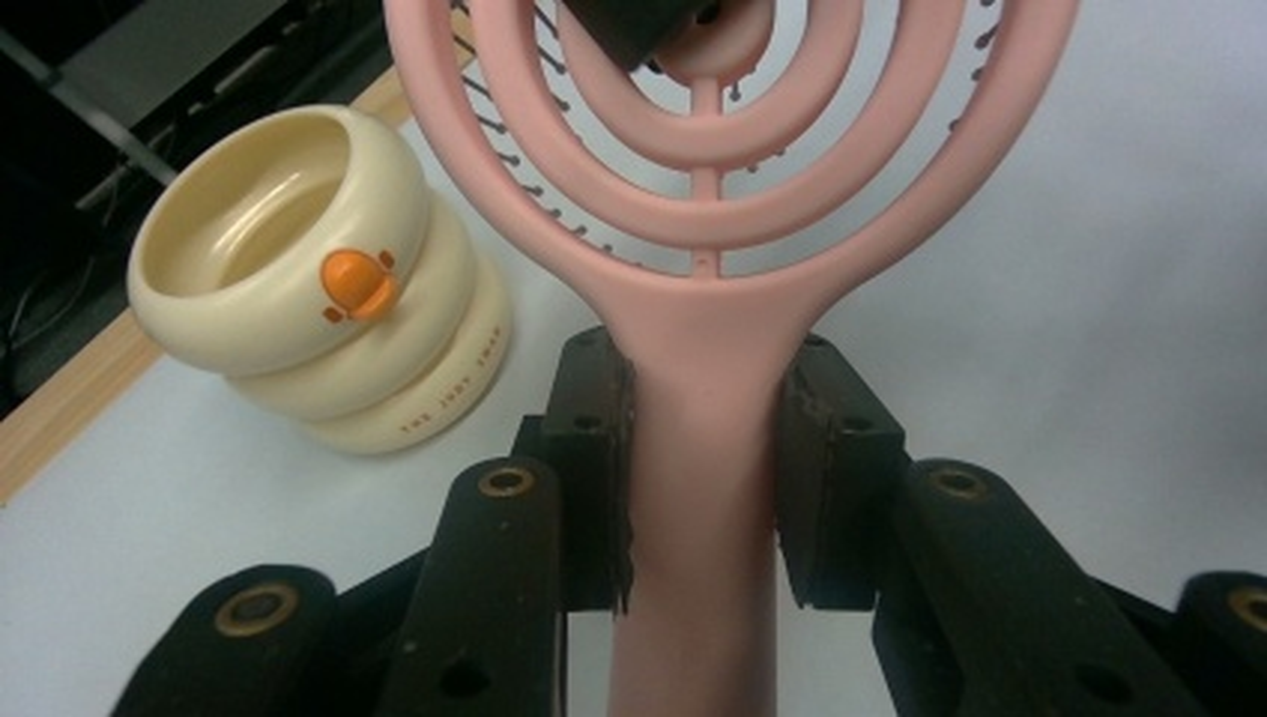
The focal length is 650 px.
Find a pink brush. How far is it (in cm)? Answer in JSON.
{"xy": [706, 327], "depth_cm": 8.9}
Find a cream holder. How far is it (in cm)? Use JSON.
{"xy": [315, 288], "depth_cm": 18.5}
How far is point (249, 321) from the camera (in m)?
0.19
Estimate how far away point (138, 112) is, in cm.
135.5
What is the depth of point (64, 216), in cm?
133.0
